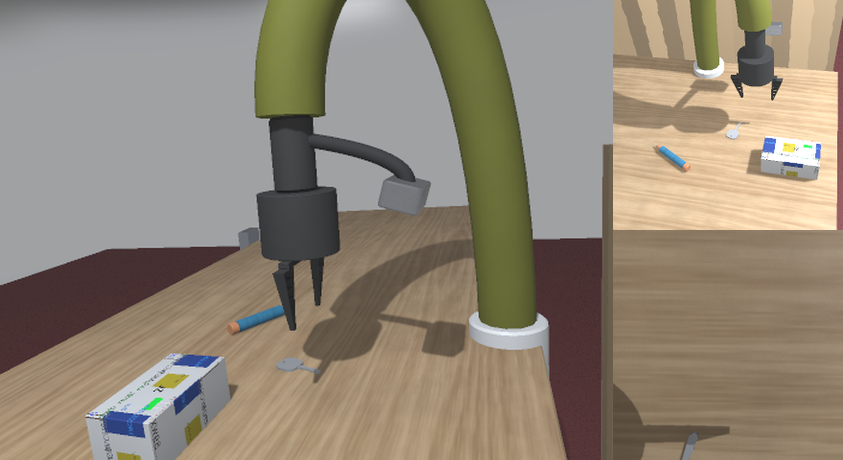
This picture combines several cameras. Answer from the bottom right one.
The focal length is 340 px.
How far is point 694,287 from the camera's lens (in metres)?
0.19

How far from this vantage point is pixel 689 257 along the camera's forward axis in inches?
7.44

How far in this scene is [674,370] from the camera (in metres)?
0.21

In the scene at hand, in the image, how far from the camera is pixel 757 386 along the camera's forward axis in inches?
8.06

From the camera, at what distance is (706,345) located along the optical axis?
0.20 m

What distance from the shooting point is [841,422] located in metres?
0.20

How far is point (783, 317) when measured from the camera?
7.52 inches

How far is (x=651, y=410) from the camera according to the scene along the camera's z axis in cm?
21.8

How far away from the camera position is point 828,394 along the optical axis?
20.0 cm
